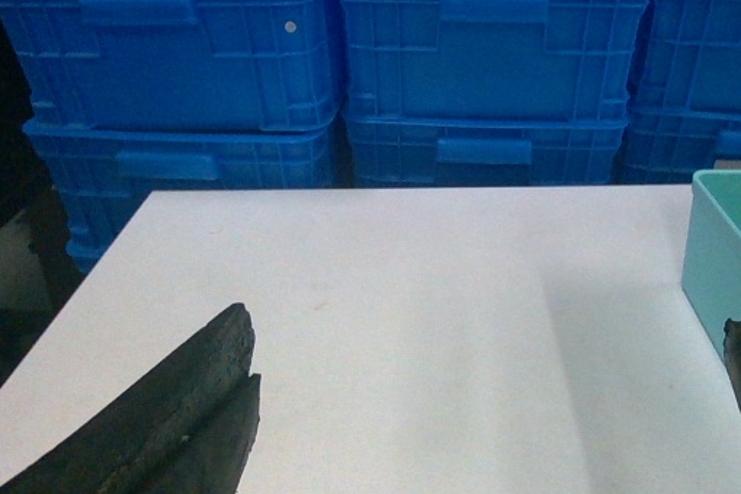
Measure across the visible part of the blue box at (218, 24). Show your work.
True span ≈ 31.0 cm
Edges: (5, 24), (340, 24)
Span in pixels = 340 − 5 = 335 px
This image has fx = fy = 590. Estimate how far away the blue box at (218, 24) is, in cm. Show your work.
Distance from the camera = focal length × true span ÷ span in pixels = 590 × 31.0 ÷ 335 = 54.6 cm
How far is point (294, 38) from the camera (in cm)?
55.1
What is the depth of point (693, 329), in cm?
43.7
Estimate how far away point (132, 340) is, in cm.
42.7
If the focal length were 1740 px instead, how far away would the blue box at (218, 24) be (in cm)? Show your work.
Distance from the camera = focal length × true span ÷ span in pixels = 1740 × 31.0 ÷ 335 = 161.0 cm
